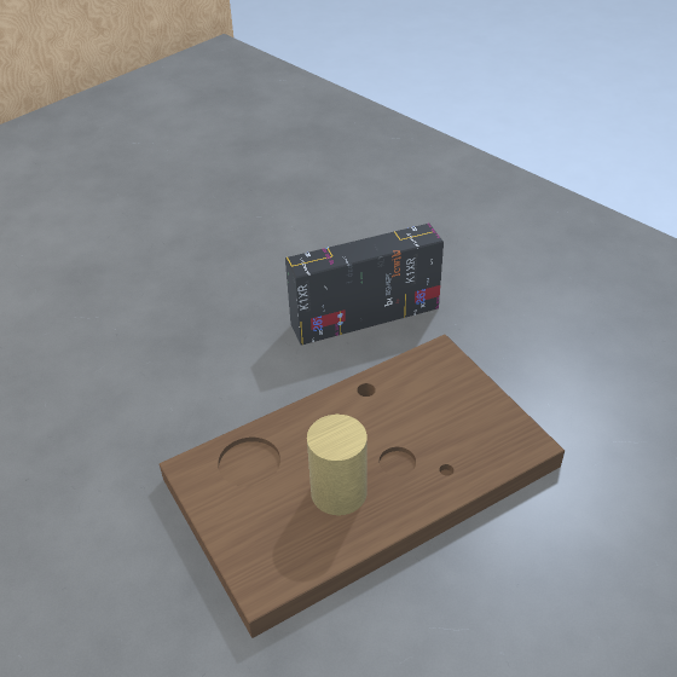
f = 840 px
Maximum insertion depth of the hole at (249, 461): 0.004 meters
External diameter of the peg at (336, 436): 0.029 meters
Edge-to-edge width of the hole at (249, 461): 0.034 meters
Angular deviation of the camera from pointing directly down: 47 degrees
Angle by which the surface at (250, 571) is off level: 0 degrees
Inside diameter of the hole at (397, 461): 0.020 meters
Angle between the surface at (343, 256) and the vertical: 90 degrees
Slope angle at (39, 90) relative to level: 90 degrees
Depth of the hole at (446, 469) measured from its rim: 0.005 meters
